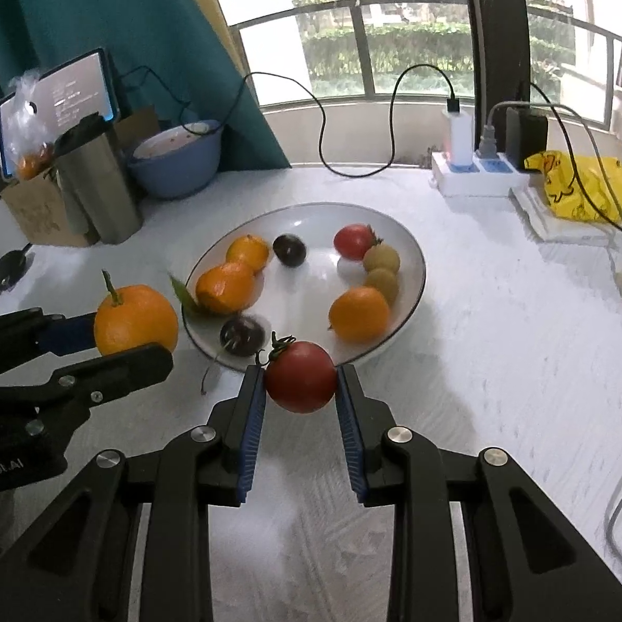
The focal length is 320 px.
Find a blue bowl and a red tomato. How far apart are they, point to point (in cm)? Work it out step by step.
Blue bowl: pixel (176, 158), depth ≈ 36.5 cm
Red tomato: pixel (300, 377), depth ≈ 11.0 cm
Difference in the image plane ≈ 25.3 cm
Depth difference = 36.5 - 11.0 = 25.5 cm
Distance = sqrt(difference in the image plane^2 + depth difference^2) = sqrt(25.3^2 + 25.5^2) = 35.9 cm
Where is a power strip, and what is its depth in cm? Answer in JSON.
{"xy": [475, 173], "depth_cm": 28.5}
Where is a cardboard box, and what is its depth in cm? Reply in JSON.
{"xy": [38, 215], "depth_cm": 38.0}
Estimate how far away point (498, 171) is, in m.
0.280
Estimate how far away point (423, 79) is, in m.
1.433
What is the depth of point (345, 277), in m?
0.244
